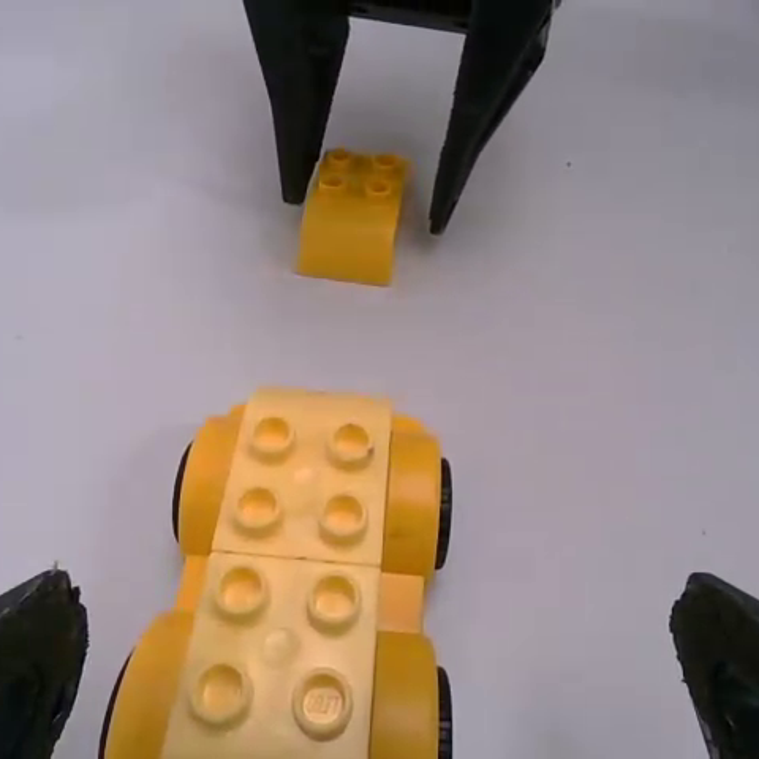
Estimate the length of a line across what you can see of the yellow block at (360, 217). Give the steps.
Physical size ≈ 3.1 cm
Edges: (306, 209), (398, 223)
Apparent size = √((398 - 306)² + (223 - 209)²) = 93 px
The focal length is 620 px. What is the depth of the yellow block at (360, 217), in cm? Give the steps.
Distance = focal length · physical size / apparent size = 620 · 3.1 / 93 = 20.7 cm
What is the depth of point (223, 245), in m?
0.222
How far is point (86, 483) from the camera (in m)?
0.162
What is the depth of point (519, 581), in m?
0.152
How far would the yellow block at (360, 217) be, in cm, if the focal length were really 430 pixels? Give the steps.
Distance = focal length · physical size / apparent size = 430 · 3.1 / 93 = 14.3 cm
